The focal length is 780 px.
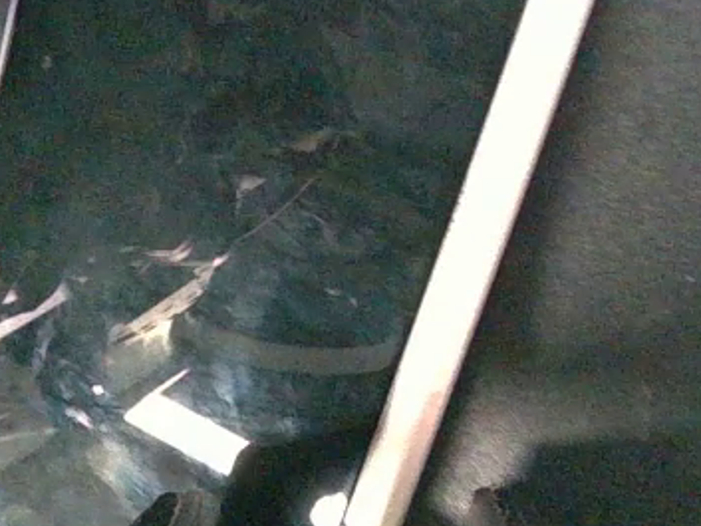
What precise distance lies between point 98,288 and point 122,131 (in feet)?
0.07

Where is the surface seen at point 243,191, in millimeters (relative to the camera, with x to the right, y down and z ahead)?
(-14, -9, 99)

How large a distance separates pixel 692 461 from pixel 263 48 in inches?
2.73

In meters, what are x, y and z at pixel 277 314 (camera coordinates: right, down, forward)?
(-0.009, 0.006, 0.098)

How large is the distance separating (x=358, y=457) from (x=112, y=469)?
0.04m

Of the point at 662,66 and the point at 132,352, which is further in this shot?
the point at 132,352

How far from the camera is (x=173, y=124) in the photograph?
0.10 meters

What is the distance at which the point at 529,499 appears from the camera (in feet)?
0.32

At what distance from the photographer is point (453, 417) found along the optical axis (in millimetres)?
100

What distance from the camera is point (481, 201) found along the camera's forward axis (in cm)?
8.7

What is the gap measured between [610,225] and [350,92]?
1.33 inches

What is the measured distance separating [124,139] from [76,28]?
1.8 cm

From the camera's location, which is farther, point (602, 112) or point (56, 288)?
point (56, 288)

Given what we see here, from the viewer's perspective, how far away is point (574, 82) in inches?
3.59

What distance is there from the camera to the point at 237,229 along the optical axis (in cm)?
9.9

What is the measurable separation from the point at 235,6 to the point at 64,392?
6.1 cm

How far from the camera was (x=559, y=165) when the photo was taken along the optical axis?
93mm

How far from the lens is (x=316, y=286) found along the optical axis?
96 millimetres

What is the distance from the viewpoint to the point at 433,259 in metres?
0.09

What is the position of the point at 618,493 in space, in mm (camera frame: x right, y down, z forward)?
(31, 27, 91)
